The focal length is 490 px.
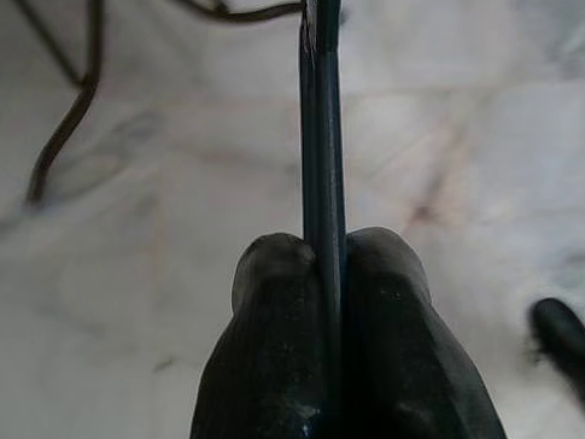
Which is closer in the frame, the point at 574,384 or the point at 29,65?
the point at 574,384

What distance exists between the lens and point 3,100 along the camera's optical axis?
0.89 meters

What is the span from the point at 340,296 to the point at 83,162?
2.871ft

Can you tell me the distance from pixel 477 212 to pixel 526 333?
0.638 ft

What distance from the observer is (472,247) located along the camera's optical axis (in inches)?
29.86

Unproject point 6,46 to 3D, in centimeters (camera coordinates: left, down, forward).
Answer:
(53.7, -32.5, 91.8)

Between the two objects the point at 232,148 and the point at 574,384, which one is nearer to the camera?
the point at 574,384

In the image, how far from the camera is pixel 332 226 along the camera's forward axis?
85 mm

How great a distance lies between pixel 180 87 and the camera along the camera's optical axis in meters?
0.88

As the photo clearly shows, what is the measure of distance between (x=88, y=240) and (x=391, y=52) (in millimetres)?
616

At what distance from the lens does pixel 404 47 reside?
2.838 ft

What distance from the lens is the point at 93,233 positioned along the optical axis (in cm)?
83.2

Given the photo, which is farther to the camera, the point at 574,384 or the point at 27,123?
the point at 27,123

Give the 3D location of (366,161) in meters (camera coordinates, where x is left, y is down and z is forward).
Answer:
(-0.122, -0.097, 0.815)

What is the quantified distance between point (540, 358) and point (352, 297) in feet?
2.41

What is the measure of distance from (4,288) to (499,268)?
0.81 meters

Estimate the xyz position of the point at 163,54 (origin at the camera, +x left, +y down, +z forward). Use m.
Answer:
(0.234, -0.300, 0.894)

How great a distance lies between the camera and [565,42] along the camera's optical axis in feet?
2.80

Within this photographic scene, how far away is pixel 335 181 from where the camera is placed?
0.296 ft

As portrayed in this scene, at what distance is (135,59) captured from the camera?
2.937 feet

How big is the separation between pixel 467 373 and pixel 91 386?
2.748 feet
